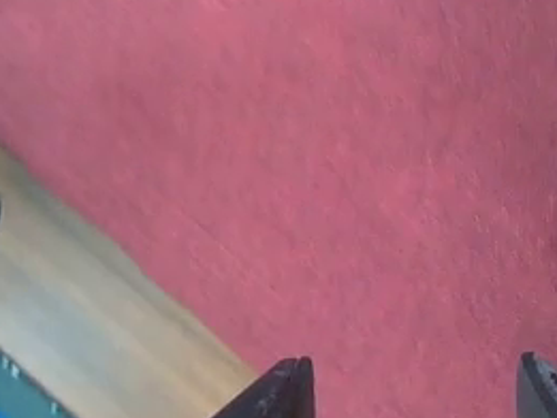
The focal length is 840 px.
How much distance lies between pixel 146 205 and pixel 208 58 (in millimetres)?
67

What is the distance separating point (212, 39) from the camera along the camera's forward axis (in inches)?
9.05

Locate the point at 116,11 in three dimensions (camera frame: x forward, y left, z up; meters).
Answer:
(0.253, 0.045, 0.056)

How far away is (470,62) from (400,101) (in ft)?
0.073

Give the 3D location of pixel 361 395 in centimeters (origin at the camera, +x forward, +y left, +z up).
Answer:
(24.8, -2.5, -5.6)

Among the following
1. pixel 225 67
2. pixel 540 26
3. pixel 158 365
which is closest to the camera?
pixel 540 26

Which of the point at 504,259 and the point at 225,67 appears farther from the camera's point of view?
the point at 225,67

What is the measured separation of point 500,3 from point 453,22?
0.040 ft

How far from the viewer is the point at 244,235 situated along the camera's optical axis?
0.255 meters

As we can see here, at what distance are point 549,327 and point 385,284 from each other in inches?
1.90

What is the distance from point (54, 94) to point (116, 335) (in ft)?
0.363

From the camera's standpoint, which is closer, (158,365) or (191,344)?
(191,344)

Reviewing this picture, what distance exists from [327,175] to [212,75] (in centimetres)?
4.3

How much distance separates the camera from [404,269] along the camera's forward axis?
21.5 centimetres

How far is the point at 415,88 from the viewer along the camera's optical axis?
189mm

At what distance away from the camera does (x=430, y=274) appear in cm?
21.0

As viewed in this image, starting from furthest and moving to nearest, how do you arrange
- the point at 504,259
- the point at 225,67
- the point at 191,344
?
1. the point at 191,344
2. the point at 225,67
3. the point at 504,259

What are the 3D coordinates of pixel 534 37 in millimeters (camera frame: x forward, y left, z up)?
(163, -50, 34)

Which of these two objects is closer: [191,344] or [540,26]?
[540,26]

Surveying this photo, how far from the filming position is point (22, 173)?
350 mm

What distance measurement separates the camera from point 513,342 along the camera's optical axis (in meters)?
0.199

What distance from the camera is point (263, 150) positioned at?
234 millimetres

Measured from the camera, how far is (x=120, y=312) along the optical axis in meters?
0.346
